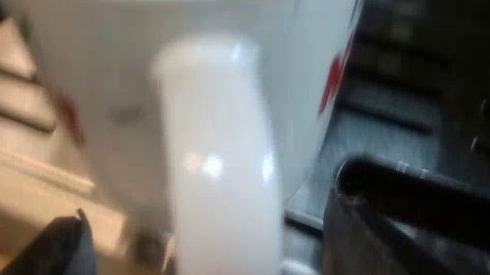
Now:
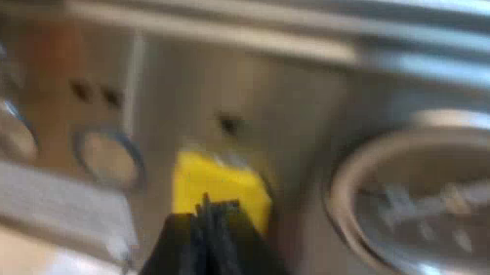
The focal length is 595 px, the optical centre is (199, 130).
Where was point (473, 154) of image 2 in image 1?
out of view
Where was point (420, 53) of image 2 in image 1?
out of view
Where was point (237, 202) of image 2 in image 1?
out of view
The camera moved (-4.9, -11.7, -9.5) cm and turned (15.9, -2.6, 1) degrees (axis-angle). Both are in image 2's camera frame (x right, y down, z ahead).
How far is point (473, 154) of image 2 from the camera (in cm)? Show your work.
In image 1: out of view, so can't triangulate
Estimated depth ≈ 10.2 cm
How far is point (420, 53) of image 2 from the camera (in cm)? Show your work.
In image 1: out of view, so can't triangulate
Estimated depth ≈ 9.6 cm
